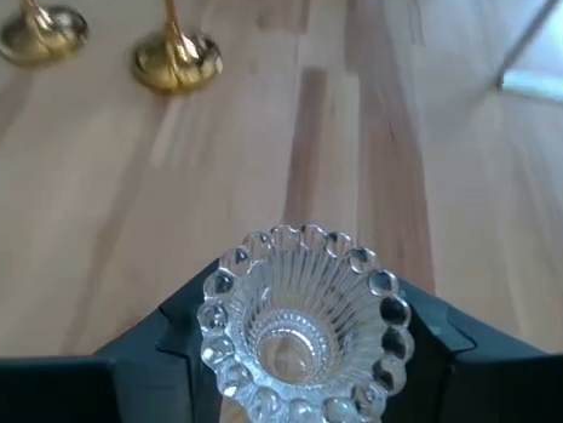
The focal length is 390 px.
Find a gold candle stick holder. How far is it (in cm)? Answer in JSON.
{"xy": [42, 34], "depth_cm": 28.7}
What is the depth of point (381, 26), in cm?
34.5
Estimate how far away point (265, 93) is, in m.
0.288
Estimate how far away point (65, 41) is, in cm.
29.4
